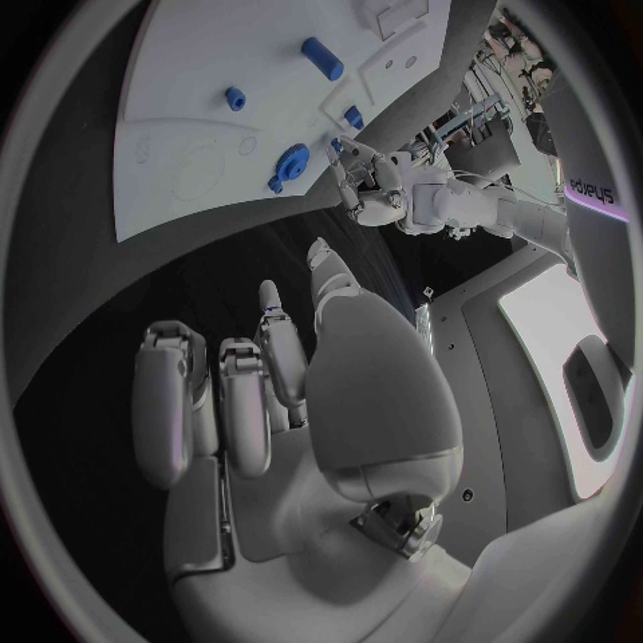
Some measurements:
**please estimate depth for the spot at (365, 134)
Options: 324 millimeters | 156 millimeters | 468 millimeters | 225 millimeters**
324 millimeters

**Which is further into the scene, the spot at (232, 148) or the spot at (225, 217)?
Options: the spot at (225, 217) | the spot at (232, 148)**
the spot at (225, 217)

**Identify the one closer to the camera: the spot at (306, 122) or the spot at (193, 184).
Options: the spot at (193, 184) | the spot at (306, 122)**
the spot at (193, 184)

**closer one? the spot at (185, 237) / the spot at (205, 173)
Options: the spot at (205, 173) | the spot at (185, 237)**
the spot at (205, 173)

**Distance of the spot at (232, 148) relative to the spot at (365, 134)?
Options: 577 millimeters | 1009 millimeters | 330 millimeters | 189 millimeters**
330 millimeters

**What's the 3D distance the spot at (185, 237) to the spot at (306, 122)?
Options: 215 millimeters | 107 millimeters**
215 millimeters

